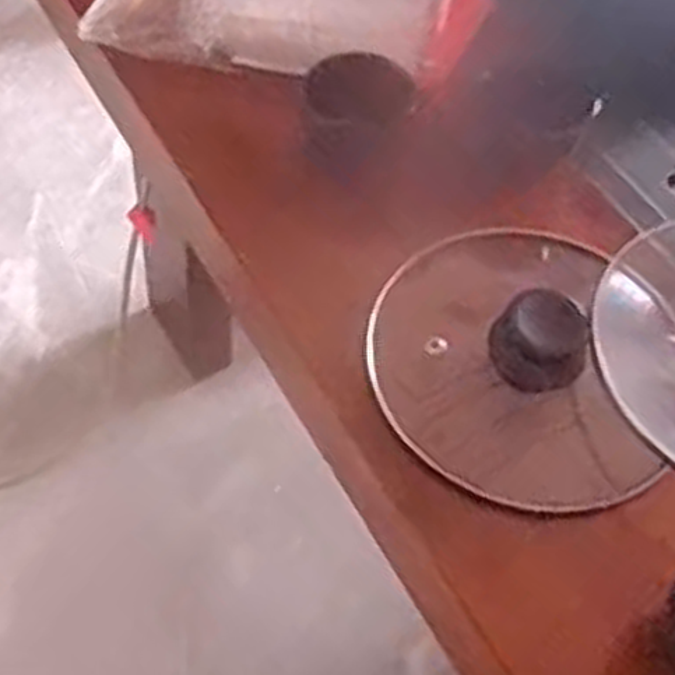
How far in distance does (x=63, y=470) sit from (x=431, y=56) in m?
0.764

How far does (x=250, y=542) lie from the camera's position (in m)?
1.178

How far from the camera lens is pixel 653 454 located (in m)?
0.517

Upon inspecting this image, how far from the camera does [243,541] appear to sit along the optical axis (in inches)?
46.38

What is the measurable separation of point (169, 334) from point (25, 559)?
0.301 m

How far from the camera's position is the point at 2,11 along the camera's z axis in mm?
1584

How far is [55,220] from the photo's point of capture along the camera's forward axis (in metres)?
1.404

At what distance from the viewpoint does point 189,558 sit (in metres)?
1.169

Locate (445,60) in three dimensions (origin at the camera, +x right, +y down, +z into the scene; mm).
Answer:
(64, -166, 635)

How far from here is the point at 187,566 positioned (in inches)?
45.99

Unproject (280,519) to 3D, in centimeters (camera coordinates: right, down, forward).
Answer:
(-6.5, 19.4, 118.3)

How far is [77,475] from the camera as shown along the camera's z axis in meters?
1.210

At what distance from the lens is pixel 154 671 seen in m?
1.143

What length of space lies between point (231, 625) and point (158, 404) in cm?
25.7

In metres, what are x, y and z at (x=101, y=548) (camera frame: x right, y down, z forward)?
(-0.257, 0.227, 1.163)

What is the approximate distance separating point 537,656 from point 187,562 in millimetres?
702
